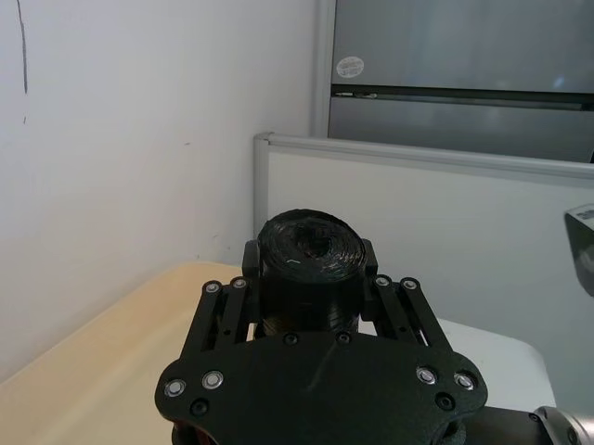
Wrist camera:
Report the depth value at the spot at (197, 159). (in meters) About 0.564 m.
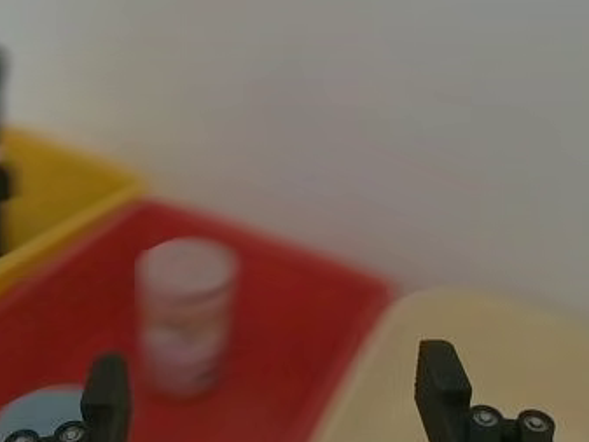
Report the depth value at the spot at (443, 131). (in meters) About 0.436 m.
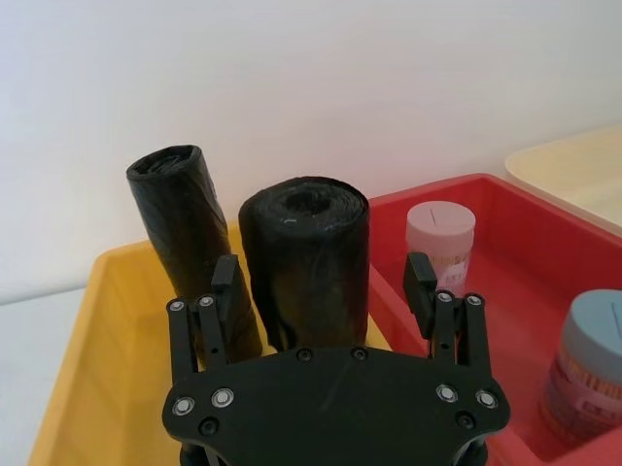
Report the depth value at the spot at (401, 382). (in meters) About 0.107 m.
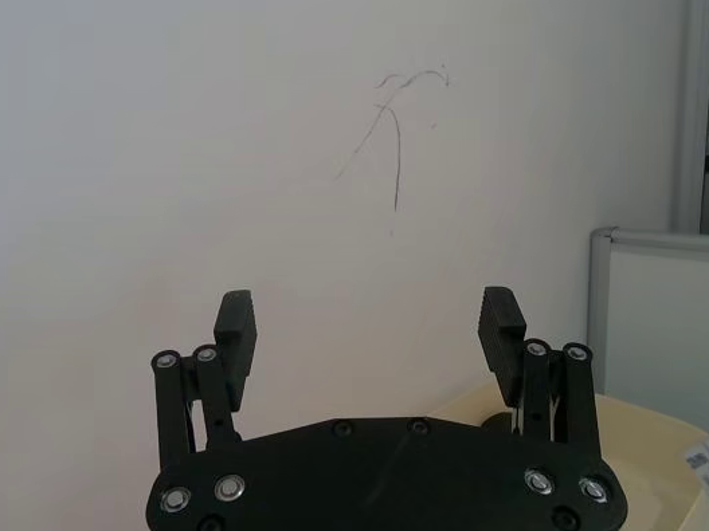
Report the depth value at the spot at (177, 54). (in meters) About 0.386 m.
